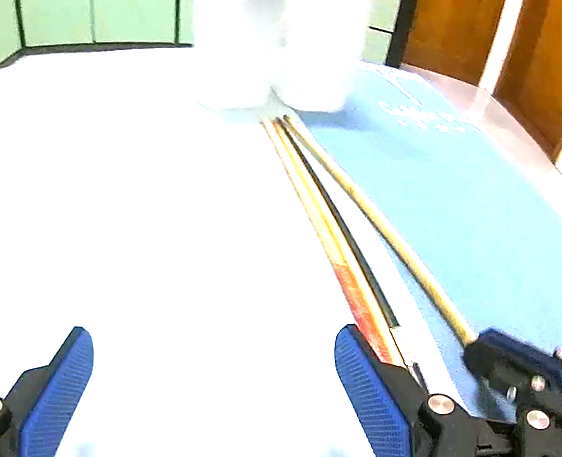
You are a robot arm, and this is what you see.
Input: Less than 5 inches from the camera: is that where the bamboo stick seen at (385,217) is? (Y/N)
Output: N
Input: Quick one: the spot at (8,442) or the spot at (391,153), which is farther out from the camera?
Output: the spot at (391,153)
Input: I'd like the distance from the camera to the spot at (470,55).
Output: roughly 91.7 inches
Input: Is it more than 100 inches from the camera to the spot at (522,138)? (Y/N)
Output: N
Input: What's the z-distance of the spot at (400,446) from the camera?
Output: roughly 2.8 inches
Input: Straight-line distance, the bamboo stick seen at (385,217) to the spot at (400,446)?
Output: roughly 7.2 inches
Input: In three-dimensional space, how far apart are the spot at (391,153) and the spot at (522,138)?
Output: roughly 87.7 inches
